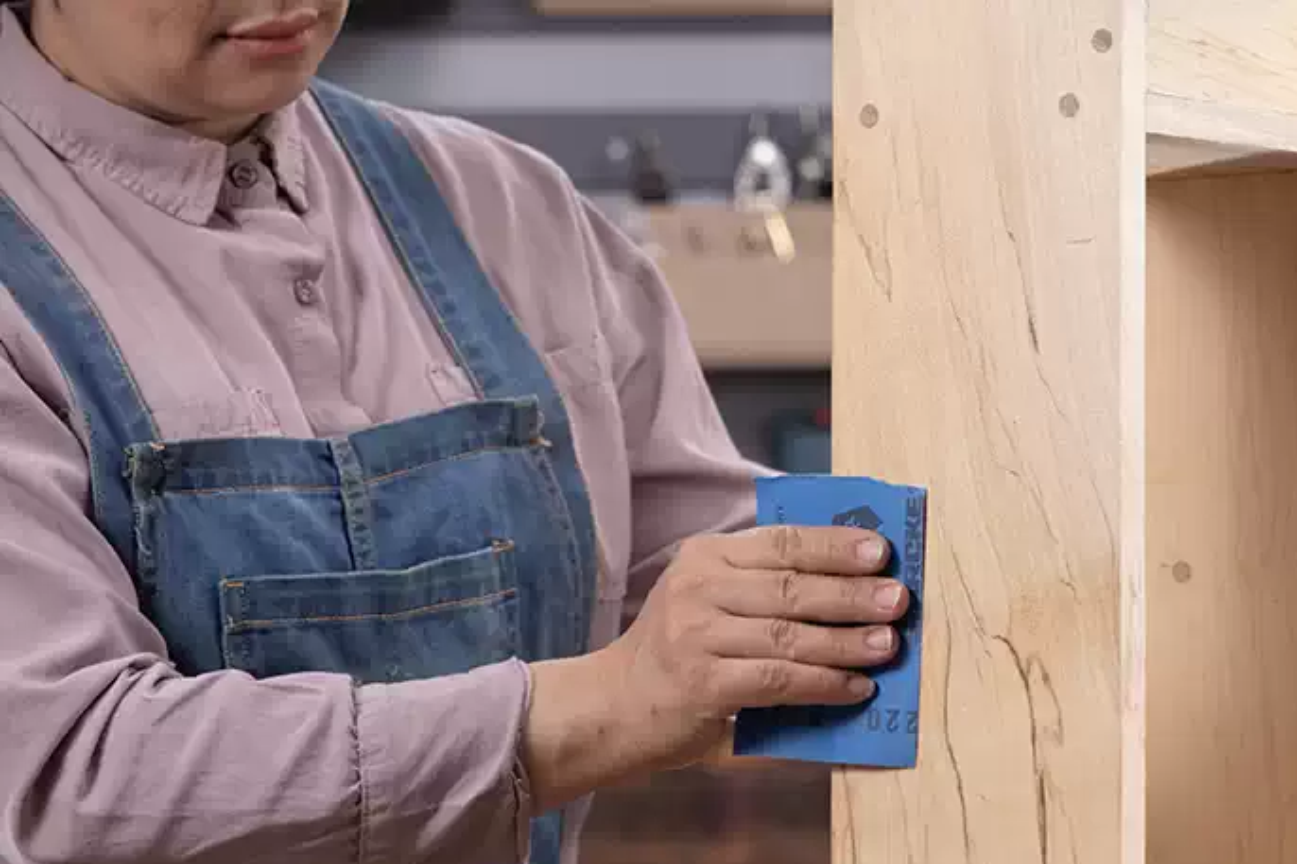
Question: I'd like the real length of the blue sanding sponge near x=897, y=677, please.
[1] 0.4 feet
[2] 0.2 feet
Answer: 1

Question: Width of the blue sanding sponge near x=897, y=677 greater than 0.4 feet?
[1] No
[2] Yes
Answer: 1

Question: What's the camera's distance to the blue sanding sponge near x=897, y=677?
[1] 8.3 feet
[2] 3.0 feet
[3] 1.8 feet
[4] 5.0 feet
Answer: 4

